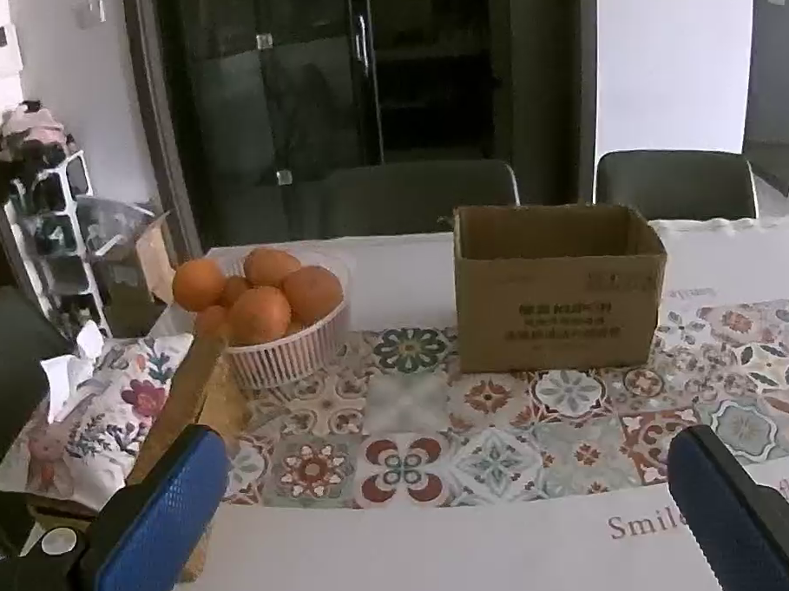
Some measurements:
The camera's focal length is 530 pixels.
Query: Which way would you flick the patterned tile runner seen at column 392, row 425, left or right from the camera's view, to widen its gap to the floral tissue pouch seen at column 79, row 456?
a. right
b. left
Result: a
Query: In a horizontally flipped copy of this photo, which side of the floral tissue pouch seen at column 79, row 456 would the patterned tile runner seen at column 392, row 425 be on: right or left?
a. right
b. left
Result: b
